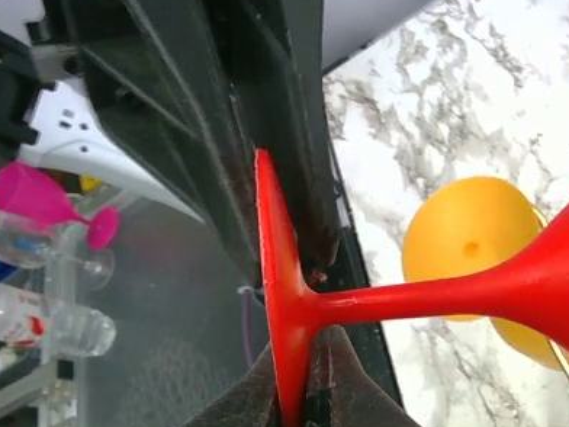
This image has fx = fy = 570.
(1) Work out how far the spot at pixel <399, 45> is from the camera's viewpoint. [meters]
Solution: Roughly 0.716 m from the viewpoint.
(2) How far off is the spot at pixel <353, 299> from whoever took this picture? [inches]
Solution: The spot at pixel <353, 299> sits about 5.0 in away.
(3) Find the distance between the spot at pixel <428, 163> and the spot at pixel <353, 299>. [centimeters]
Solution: Somewhere around 51.9 cm.
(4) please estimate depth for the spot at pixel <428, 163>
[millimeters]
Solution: Maybe 621 mm.
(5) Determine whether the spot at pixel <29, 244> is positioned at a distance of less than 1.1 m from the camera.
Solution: Yes.
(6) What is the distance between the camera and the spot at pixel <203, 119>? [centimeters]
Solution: Around 13.1 cm.
